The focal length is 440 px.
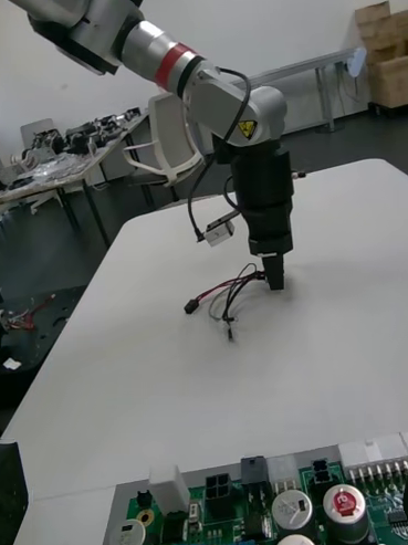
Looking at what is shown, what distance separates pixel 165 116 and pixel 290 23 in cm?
242.2

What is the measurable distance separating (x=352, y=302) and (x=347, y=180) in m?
0.537

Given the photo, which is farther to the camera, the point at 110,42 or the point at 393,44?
the point at 393,44

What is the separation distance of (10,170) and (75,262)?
2.648 feet

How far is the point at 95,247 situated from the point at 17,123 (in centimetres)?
251.4

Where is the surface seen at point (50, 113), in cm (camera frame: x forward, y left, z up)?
(489.1, 174.8, 181.5)

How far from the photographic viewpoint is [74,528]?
0.404 m

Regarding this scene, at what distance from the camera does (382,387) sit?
0.446 m

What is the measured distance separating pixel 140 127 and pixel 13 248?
174.8 cm

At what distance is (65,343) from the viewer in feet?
2.347

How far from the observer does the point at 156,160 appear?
3091mm

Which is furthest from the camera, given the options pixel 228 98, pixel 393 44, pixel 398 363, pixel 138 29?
pixel 393 44

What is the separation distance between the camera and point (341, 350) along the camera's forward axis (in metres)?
0.513

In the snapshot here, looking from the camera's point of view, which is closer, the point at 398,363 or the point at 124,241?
the point at 398,363

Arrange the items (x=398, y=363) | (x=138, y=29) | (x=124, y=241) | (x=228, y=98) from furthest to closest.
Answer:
(x=124, y=241) → (x=138, y=29) → (x=228, y=98) → (x=398, y=363)

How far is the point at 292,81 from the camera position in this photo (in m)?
4.776

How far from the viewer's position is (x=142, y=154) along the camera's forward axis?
3.326 m

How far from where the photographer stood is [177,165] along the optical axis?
3131mm

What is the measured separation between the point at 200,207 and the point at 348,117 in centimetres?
481.0

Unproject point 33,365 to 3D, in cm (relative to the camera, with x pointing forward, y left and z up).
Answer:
(175.7, 67.0, -36.4)

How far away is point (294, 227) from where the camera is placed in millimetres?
877

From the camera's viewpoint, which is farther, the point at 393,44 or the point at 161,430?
the point at 393,44

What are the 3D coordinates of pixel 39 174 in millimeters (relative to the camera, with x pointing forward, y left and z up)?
(2686, 1017, 611)
